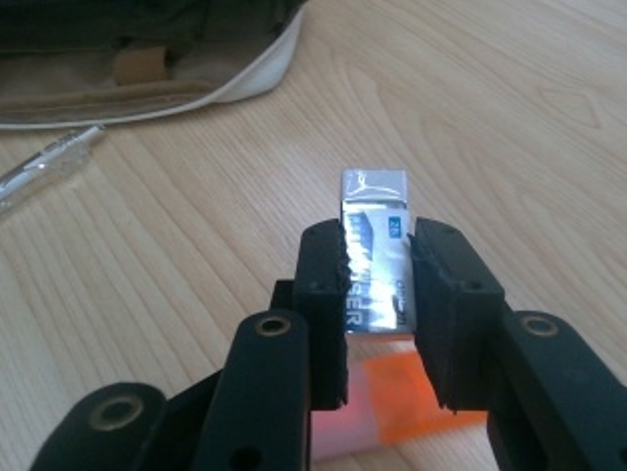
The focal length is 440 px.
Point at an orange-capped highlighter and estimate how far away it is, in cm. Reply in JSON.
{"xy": [391, 413], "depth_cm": 12.5}
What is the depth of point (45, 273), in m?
0.18
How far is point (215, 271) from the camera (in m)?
0.17
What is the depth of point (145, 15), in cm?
21.7
